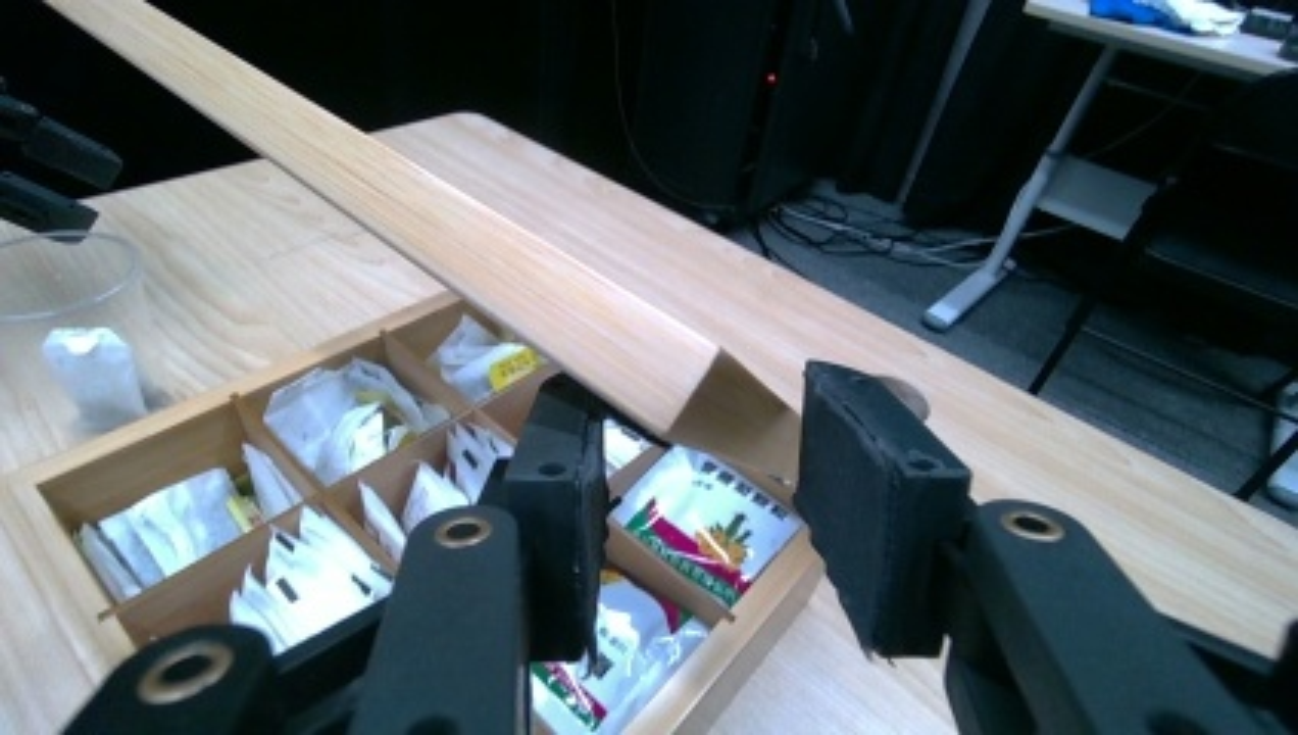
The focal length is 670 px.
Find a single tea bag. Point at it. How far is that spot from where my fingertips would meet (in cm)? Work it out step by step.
Where the fingertips would meet: pixel (700, 406), depth ≈ 11.2 cm
Single tea bag: pixel (93, 375), depth ≈ 31.6 cm
Ahead = object depth - fingertip depth = 31.6 - 11.2 = 20.4 cm
Right of the fingertips ≈ -27.4 cm
Down from the fingertips ≈ -0.3 cm
Total distance = √(ahead² + right² + down²) = √(20.4² + (-27.4)² + (-0.3)²) = 34.2 cm
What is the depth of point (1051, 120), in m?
1.812
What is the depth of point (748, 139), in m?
1.750
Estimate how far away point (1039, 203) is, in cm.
176.5
